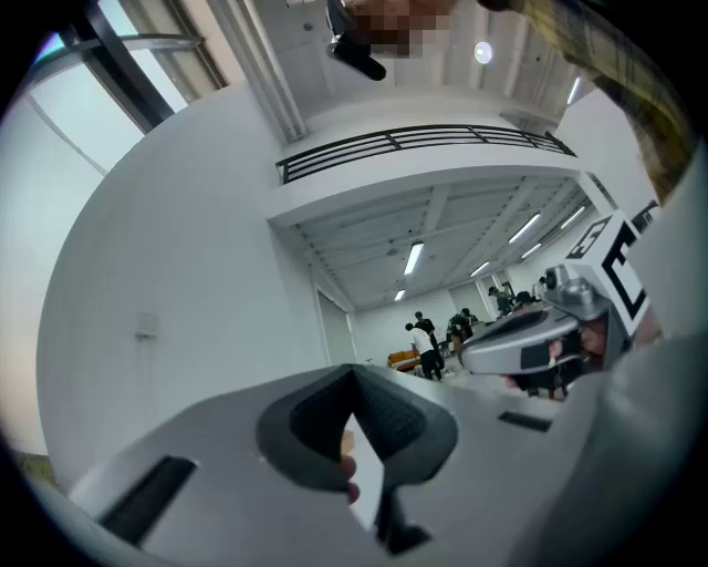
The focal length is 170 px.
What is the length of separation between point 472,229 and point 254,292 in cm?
381.5

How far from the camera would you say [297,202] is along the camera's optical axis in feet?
4.866

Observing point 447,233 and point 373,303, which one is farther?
point 373,303

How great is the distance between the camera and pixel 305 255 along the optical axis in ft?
7.586

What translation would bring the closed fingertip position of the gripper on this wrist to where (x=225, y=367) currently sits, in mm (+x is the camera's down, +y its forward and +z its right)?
(351, 528, -618)

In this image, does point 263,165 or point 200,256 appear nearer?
point 200,256

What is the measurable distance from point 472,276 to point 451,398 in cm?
639.4

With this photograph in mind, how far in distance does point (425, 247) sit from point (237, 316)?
327.3 centimetres

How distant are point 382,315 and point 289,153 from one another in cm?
478.0

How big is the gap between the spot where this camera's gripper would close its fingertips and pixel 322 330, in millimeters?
2146

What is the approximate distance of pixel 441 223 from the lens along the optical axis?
2.548 m

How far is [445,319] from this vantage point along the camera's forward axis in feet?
15.878

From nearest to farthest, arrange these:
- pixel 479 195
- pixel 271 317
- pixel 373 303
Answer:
pixel 271 317
pixel 479 195
pixel 373 303

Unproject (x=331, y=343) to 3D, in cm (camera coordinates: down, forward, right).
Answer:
(116.2, 306.4, -39.7)

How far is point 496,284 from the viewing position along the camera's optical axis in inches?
186.57

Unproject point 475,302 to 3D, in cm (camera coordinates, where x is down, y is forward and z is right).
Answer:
(66.0, 479.4, 408.0)

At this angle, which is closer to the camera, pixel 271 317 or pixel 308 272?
pixel 271 317

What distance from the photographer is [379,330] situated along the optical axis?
508.4cm

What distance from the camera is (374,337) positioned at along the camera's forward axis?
505.6 centimetres

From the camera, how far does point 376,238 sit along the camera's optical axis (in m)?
2.621

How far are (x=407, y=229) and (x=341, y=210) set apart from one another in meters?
1.185

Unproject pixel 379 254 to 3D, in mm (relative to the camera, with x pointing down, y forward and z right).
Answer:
(-537, 3045, 517)

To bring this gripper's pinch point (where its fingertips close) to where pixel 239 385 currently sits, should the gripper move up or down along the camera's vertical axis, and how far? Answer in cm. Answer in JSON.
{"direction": "down", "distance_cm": 46.9}

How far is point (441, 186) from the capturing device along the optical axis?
1.750m

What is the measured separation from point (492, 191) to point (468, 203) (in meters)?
0.487

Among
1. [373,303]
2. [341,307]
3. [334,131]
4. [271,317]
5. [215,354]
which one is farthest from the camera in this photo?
[373,303]

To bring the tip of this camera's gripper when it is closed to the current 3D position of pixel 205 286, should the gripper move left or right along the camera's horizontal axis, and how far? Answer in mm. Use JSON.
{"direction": "left", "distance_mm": 730}
